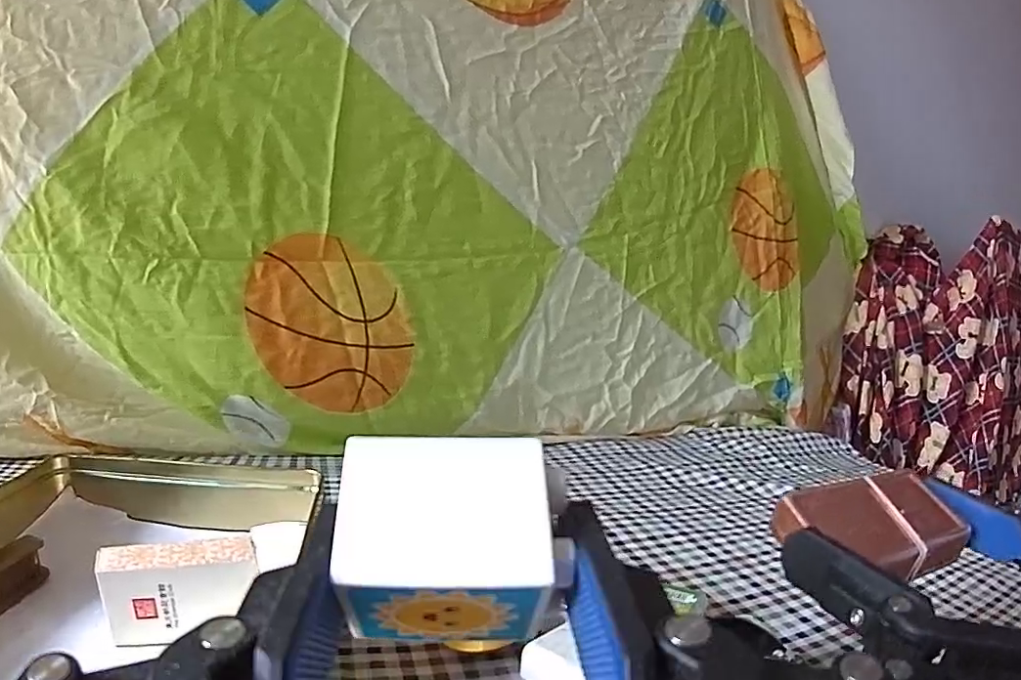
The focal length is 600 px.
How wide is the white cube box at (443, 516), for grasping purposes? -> 3.8 cm
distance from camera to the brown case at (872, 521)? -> 15.6 cm
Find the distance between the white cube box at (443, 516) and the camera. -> 10.3 cm
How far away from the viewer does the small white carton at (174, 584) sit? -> 23.3 cm
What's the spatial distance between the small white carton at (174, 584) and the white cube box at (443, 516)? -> 19.2 cm
